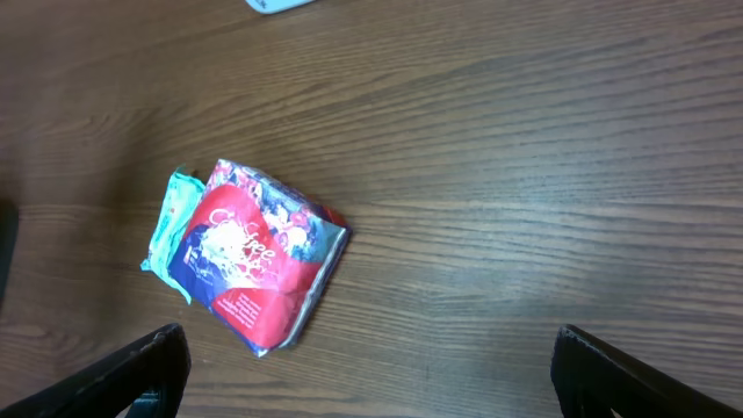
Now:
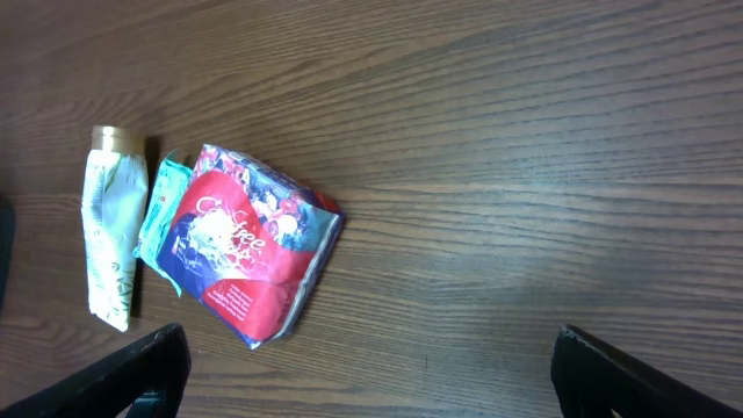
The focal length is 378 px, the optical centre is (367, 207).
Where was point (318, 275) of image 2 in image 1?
[324, 287]
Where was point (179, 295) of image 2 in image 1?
[188, 304]
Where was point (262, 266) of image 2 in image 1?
[272, 276]
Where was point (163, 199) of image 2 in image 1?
[172, 210]
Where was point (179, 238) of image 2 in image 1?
[191, 248]
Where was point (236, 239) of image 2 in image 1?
[247, 250]
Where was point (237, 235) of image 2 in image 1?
[248, 245]
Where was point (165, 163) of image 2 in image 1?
[174, 176]
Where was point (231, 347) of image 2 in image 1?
[236, 357]
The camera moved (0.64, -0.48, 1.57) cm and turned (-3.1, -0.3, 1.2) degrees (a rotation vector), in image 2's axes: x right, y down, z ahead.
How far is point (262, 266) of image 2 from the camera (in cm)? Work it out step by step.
Match in image 1: (272, 276)
Lens distortion: small
With the camera's turn undone = (272, 276) rotated by (3.1, 0.3, -1.2) degrees = (276, 257)
Disparity in x = 276 - 262 = 14 px
Pixels from centre = 276 - 367 = -91 px
Depth = (focal length × move right - pixels from centre × move ahead) / disparity = (378 × 0.64 - (-91) × 1.57) / 14 = (241.92 - (-142.87)) / 14 = 384.79 / 14 = 27.5 cm
